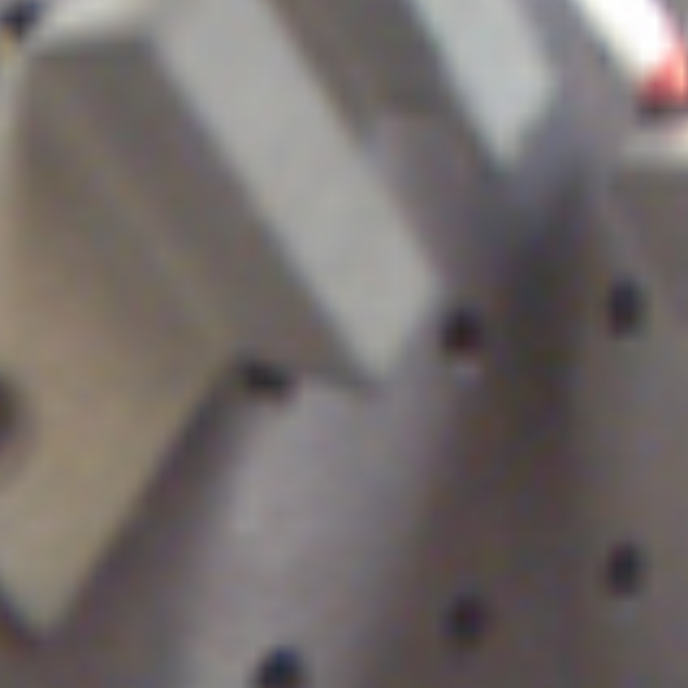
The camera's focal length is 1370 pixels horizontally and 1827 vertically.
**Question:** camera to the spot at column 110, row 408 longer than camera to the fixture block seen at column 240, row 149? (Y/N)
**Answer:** Y

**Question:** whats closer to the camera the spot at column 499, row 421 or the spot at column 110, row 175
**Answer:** the spot at column 110, row 175

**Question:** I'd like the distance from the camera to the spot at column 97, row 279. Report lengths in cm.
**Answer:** approx. 12.1 cm

